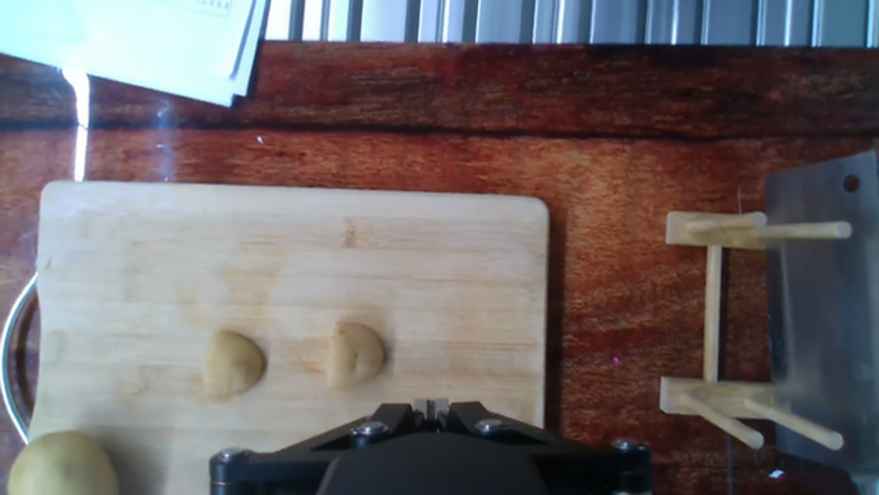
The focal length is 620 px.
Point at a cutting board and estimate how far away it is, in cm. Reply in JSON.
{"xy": [175, 261], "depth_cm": 40.7}
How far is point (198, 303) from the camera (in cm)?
40.6
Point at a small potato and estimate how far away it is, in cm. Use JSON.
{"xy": [62, 466], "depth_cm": 35.9}
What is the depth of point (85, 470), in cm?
36.5
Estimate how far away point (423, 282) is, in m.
0.408
